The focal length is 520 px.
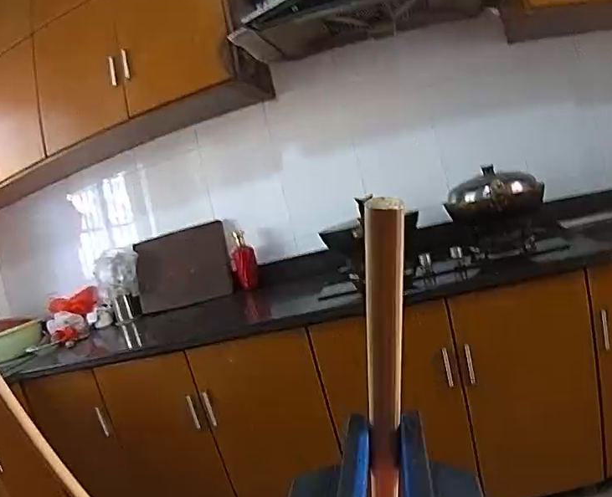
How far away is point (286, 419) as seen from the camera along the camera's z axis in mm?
1441

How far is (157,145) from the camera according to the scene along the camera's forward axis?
2087 mm

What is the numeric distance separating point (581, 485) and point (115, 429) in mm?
1516

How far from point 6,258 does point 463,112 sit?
2.28 m

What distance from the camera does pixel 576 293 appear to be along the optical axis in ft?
3.98

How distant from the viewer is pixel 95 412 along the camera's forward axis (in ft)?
5.27

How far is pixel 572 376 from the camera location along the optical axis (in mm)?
1241

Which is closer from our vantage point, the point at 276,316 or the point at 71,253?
the point at 276,316

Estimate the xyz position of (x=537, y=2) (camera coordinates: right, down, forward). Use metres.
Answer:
(0.669, -0.770, 1.335)

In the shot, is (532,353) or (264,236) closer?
(532,353)

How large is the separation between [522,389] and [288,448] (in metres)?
0.70

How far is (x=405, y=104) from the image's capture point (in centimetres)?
183.0

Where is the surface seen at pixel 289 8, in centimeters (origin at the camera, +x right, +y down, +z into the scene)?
(-7.0, -71.9, 143.7)

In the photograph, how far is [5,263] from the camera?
93.76 inches

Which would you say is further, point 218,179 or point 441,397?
point 218,179

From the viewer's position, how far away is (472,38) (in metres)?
1.74

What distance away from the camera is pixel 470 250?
4.851 feet

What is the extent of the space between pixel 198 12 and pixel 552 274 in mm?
1365

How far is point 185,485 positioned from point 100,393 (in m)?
0.42

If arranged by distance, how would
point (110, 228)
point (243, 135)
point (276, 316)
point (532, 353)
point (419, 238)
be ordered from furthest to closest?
point (110, 228), point (243, 135), point (419, 238), point (276, 316), point (532, 353)

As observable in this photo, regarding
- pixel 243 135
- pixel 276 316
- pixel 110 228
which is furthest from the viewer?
pixel 110 228

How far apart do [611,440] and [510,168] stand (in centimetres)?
101.3

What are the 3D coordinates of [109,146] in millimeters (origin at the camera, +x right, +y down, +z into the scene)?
(-793, -413, 1943)
